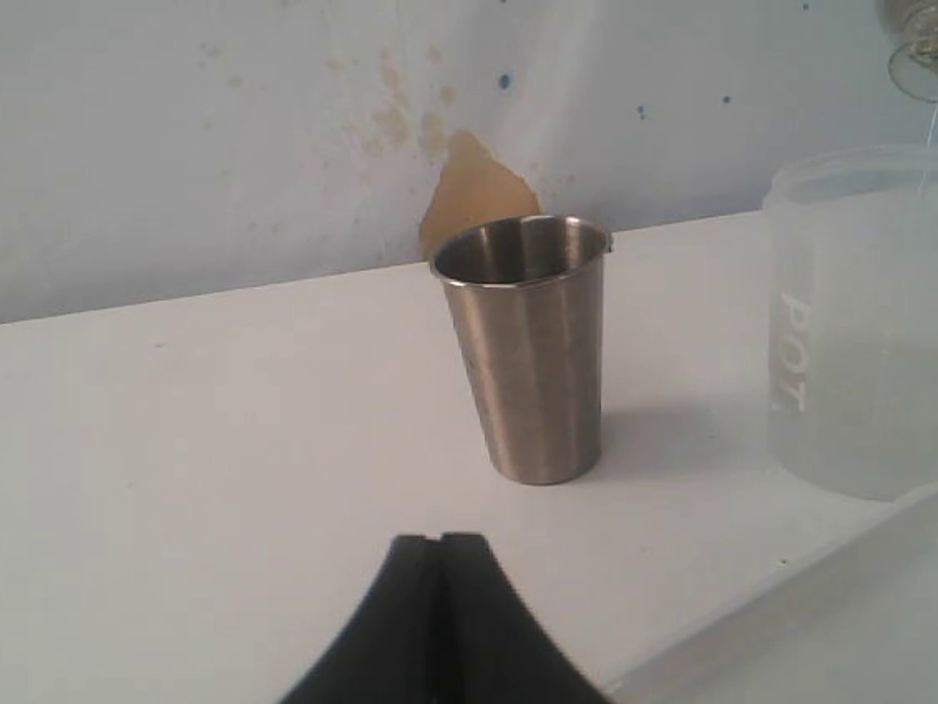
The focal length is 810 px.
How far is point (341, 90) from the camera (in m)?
0.721
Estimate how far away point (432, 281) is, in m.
0.709
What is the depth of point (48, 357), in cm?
69.7
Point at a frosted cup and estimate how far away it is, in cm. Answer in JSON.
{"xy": [864, 332], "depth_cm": 34.8}
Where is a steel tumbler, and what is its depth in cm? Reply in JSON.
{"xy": [527, 357], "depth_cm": 39.3}
